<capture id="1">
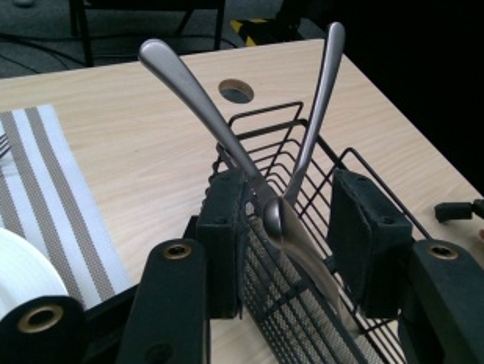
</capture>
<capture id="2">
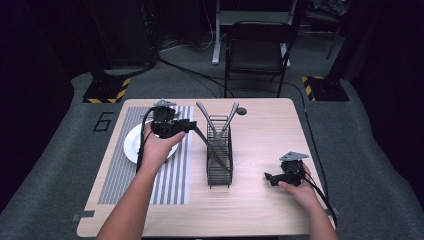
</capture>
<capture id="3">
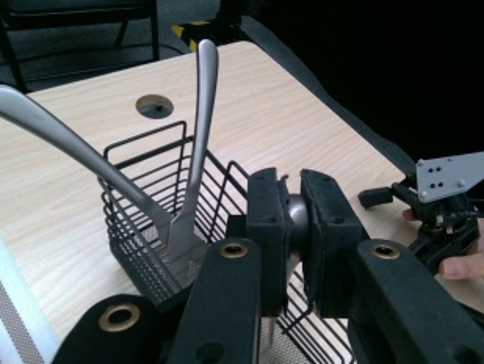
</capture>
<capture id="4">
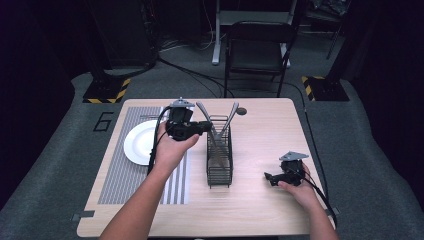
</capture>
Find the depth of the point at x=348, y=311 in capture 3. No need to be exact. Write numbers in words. Eight centimetres
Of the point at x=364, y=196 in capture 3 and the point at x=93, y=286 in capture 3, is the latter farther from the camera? Nope
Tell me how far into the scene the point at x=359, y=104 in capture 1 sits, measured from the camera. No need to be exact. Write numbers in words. Fifty-one centimetres
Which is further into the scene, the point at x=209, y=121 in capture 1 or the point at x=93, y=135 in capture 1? The point at x=93, y=135 in capture 1
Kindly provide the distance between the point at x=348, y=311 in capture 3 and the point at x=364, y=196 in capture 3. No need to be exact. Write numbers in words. Thirty-six centimetres
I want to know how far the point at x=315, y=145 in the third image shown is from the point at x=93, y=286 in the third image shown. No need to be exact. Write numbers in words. Thirty-three centimetres
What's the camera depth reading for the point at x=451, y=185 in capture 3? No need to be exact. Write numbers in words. Thirty centimetres
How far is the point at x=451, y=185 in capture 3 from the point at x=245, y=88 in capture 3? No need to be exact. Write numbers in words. Thirty-three centimetres
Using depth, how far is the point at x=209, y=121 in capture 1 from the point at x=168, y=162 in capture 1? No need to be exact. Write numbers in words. Seventeen centimetres
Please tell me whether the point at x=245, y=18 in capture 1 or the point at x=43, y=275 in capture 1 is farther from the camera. The point at x=245, y=18 in capture 1
